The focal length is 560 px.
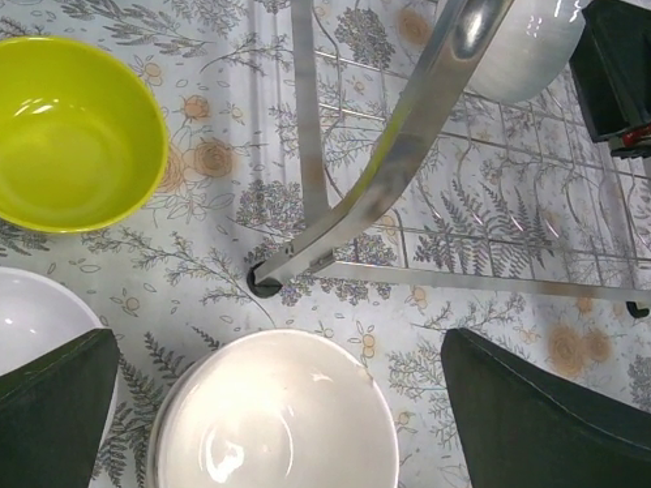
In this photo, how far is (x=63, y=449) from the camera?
10.7cm

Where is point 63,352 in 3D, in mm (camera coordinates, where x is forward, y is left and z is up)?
(117, 57, -24)

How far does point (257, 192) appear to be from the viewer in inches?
15.31

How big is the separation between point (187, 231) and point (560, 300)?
33.1 cm

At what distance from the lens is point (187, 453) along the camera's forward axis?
264mm

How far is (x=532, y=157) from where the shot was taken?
1.785 feet

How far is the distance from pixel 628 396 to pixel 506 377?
0.469 m

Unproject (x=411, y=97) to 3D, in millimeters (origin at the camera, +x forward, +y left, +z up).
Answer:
(220, -33, 56)

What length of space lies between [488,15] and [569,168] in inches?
16.04

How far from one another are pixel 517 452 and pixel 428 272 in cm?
33.3

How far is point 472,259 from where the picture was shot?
46.6 centimetres

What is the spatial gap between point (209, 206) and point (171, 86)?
9.0cm

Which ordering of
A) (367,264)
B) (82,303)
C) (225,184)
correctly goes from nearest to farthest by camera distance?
(82,303) → (225,184) → (367,264)

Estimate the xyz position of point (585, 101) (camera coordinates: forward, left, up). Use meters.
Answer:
(0.400, -0.178, 0.098)

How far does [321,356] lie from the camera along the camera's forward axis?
10.87 inches

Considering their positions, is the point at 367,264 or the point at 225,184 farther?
the point at 367,264

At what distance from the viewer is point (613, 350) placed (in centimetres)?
51.2

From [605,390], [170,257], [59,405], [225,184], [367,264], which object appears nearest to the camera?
[59,405]

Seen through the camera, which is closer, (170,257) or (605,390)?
(170,257)

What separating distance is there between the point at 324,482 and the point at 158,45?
0.997 ft

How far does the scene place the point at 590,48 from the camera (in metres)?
0.381

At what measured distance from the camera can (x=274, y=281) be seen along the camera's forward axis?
351 millimetres

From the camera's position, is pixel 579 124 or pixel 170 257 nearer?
pixel 170 257
